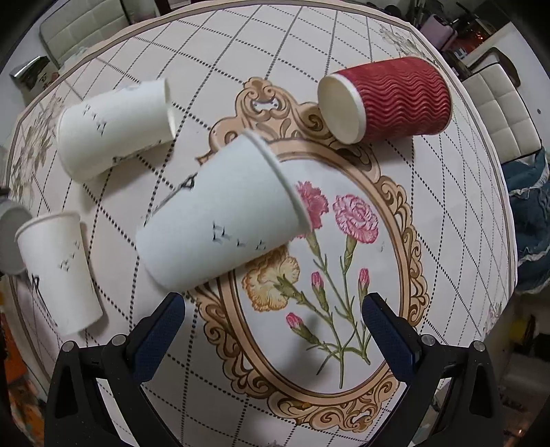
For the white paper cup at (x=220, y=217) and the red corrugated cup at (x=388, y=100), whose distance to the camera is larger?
The red corrugated cup.
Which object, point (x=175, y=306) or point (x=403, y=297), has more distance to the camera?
Point (x=403, y=297).
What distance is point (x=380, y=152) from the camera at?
Approximately 16.8 centimeters.
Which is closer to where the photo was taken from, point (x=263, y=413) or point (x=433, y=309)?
Point (x=263, y=413).
